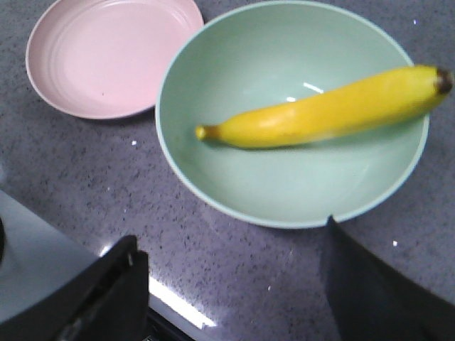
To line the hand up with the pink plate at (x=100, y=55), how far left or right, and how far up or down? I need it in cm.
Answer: Jog 14.8 cm left and 4.4 cm up.
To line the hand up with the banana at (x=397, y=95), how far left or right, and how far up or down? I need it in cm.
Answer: Jog 11.2 cm right and 2.9 cm up.
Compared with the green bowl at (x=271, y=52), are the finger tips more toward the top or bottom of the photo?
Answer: The finger tips are nearer the bottom of the photo than the green bowl at (x=271, y=52).
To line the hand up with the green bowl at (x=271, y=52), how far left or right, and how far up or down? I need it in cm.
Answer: Jog 3.8 cm right and 5.1 cm up.
